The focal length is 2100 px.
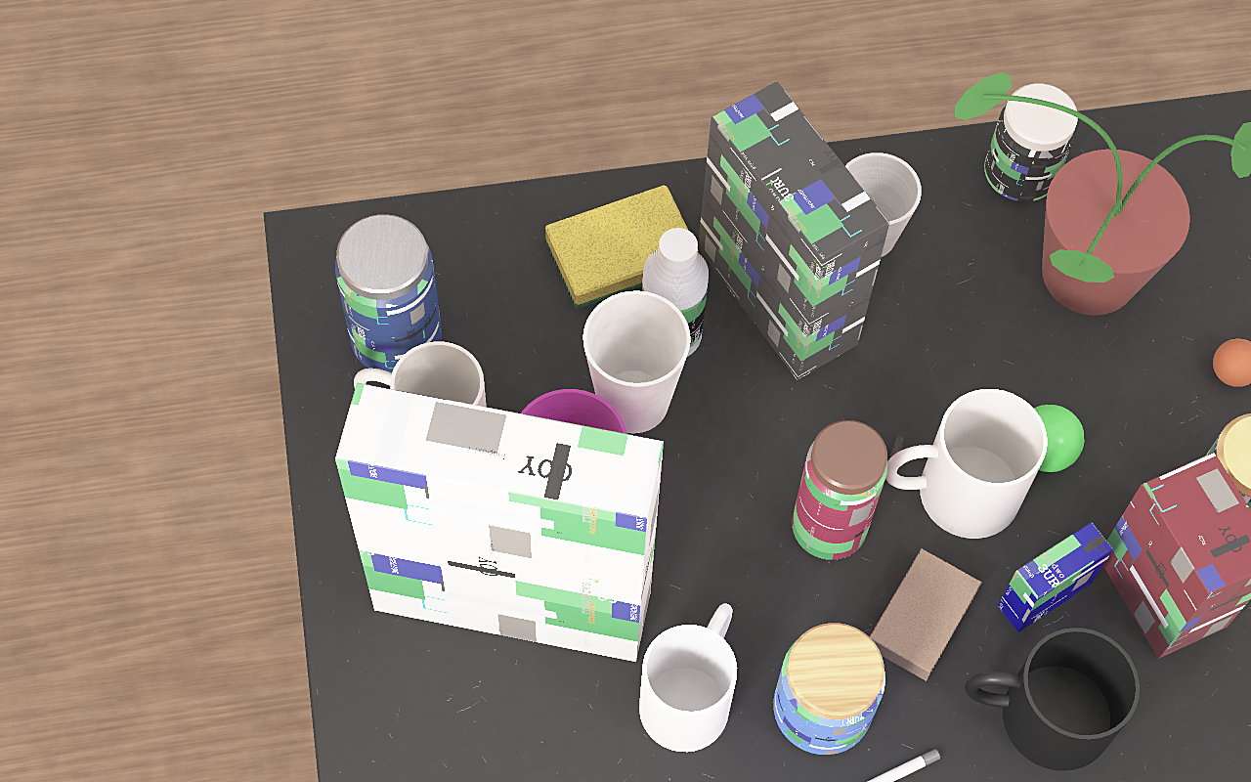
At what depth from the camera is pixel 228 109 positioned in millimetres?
2691

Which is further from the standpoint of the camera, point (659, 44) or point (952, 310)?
point (659, 44)

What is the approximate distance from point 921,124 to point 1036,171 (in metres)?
0.943

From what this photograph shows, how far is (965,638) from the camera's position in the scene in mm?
1650

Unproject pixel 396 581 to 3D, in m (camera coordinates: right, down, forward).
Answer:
(-0.172, 0.143, 1.578)

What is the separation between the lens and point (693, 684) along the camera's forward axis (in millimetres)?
1625

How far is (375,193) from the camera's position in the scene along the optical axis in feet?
8.666

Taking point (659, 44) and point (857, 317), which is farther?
point (659, 44)

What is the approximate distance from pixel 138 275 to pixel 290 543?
41.2 centimetres

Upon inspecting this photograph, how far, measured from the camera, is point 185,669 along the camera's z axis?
7.766 ft

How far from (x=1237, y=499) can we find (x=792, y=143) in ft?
1.394

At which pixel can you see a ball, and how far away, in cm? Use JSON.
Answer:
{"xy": [1233, 363], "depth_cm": 172.0}

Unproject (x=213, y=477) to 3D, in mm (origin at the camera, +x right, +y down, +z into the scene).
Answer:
(-485, 102, 2469)

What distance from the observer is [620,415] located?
162.6 centimetres

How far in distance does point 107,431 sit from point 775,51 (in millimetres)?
983

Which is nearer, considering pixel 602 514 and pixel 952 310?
pixel 602 514

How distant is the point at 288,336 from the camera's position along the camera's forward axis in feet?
5.753

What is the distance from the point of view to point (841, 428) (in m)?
1.566
